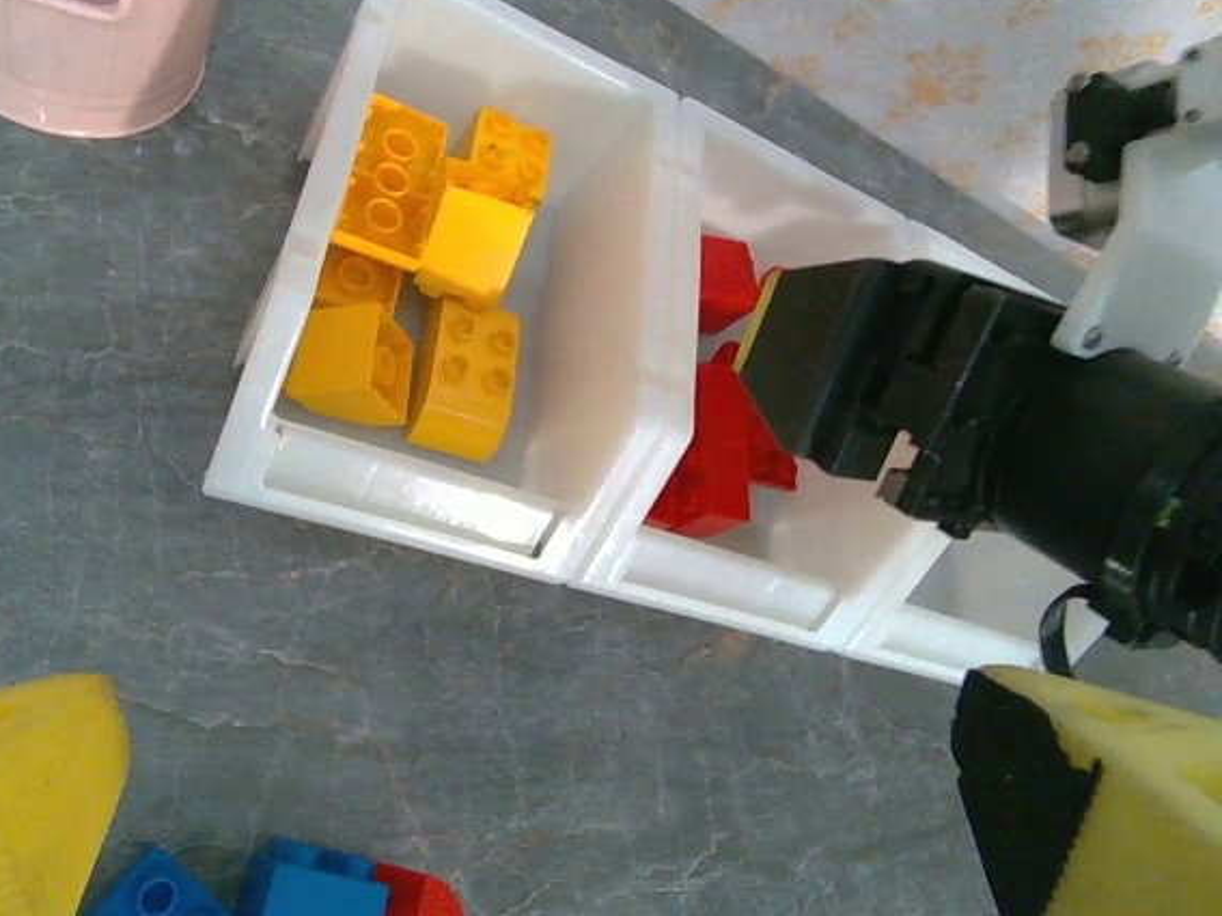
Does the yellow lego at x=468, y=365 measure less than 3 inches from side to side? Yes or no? yes
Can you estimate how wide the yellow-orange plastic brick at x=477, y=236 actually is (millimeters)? 31 millimeters
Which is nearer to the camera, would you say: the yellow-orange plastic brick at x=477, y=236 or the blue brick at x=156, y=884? the blue brick
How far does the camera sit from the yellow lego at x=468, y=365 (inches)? 11.7 inches
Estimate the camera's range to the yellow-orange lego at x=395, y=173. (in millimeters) 298 millimeters
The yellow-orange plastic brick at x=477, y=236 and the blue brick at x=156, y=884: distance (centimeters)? 20.9 centimeters
